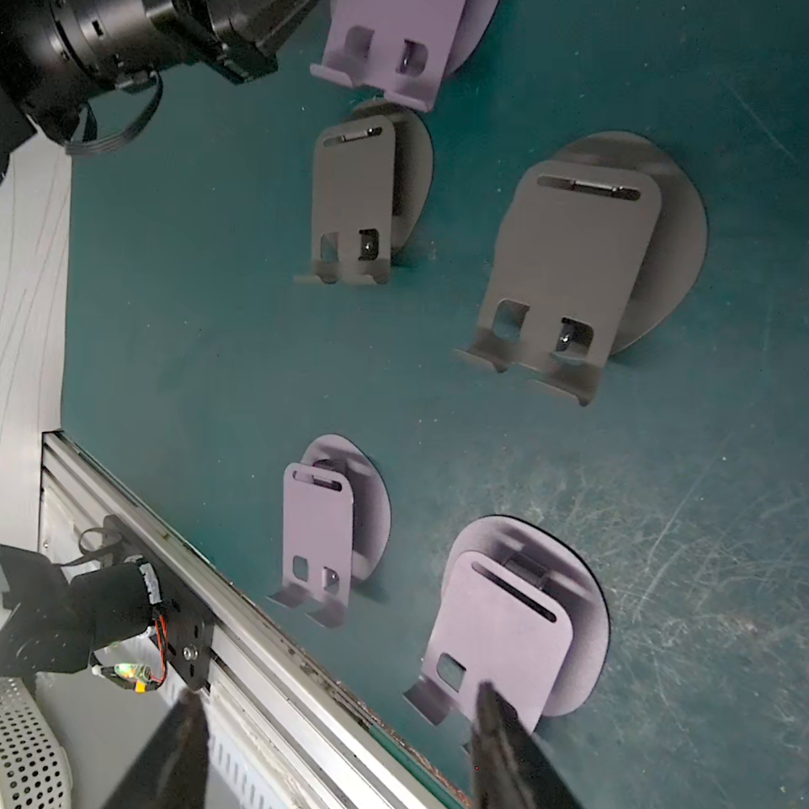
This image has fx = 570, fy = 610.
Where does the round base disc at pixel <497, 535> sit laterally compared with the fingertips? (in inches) right by 3.0
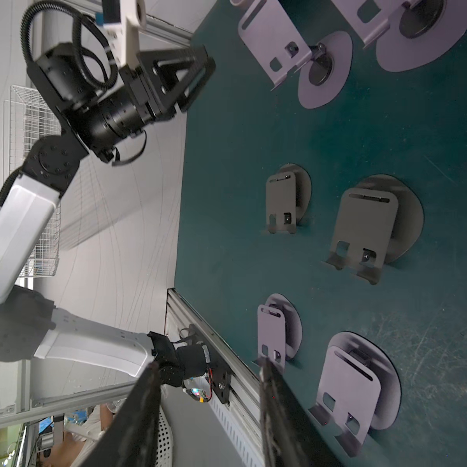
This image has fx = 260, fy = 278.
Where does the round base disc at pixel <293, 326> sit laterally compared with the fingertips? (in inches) right by 4.7
